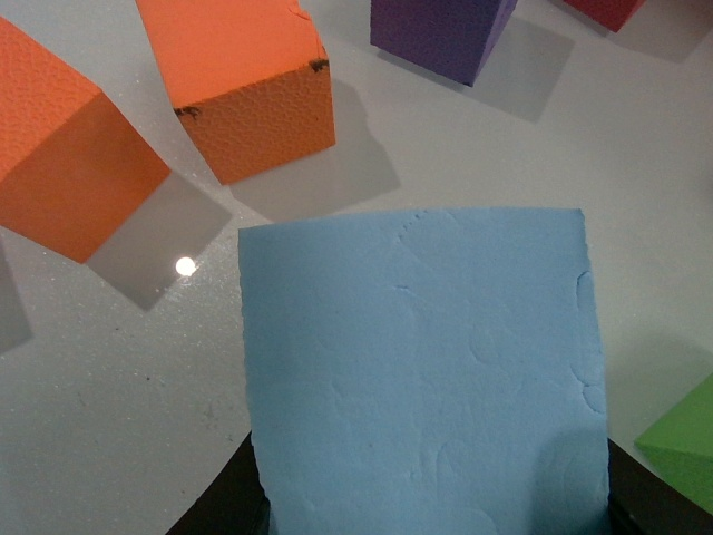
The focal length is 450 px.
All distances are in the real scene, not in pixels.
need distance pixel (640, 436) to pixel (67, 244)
roughly 255 mm
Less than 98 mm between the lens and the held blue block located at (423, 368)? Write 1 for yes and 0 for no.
1
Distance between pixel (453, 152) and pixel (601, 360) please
roughly 171 mm
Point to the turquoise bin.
not in the image
